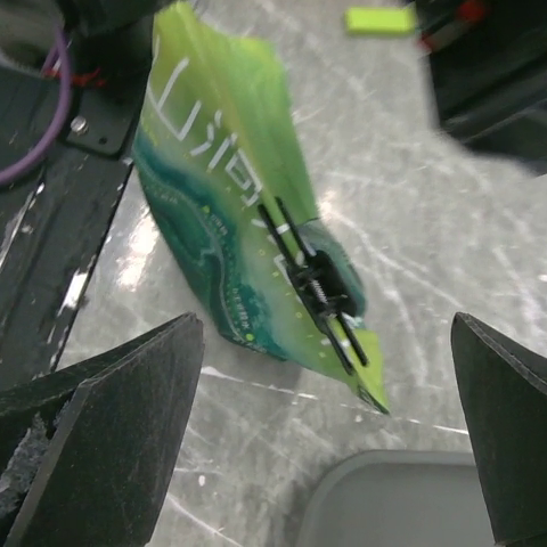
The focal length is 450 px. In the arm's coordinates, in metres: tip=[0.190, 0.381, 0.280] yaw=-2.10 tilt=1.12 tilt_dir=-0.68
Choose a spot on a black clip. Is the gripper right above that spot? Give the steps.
Black clip: at (321, 291)
Where the gripper would land: (270, 348)
Error right in the picture ~ 0.015 m
Error up in the picture ~ 0.025 m
Picture right, in the arm's axes = (cos(yaw), sin(yaw)) = (cos(-2.10), sin(-2.10)) = (-0.505, -0.863)
Picture up, in the arm's axes = (-sin(yaw), cos(yaw)) = (0.863, -0.505)
Move = error right * picture right + error up * picture up = 0.015 * (-0.505, -0.863) + 0.025 * (0.863, -0.505) = (0.014, -0.026) m
Target = tip + move = (0.190, 0.381) + (0.014, -0.026) = (0.204, 0.355) m
Distance to move = sqrt(0.014**2 + (-0.026)**2) = 0.030 m
Lined up (within 0.02 m)? 0.030 >= 0.02, so no
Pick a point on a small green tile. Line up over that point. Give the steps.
Small green tile: at (381, 19)
Where the gripper would land: (270, 348)
Error right in the picture ~ 0.118 m
Error up in the picture ~ 0.359 m
Picture right, in the arm's axes = (cos(yaw), sin(yaw)) = (cos(-2.10), sin(-2.10)) = (-0.505, -0.863)
Picture up, in the arm's axes = (-sin(yaw), cos(yaw)) = (0.863, -0.505)
Move = error right * picture right + error up * picture up = 0.118 * (-0.505, -0.863) + 0.359 * (0.863, -0.505) = (0.250, -0.283) m
Target = tip + move = (0.190, 0.381) + (0.250, -0.283) = (0.440, 0.098) m
Distance to move = sqrt(0.250**2 + (-0.283)**2) = 0.378 m
Lined up already (within 0.02 m)? 0.378 >= 0.02, so no
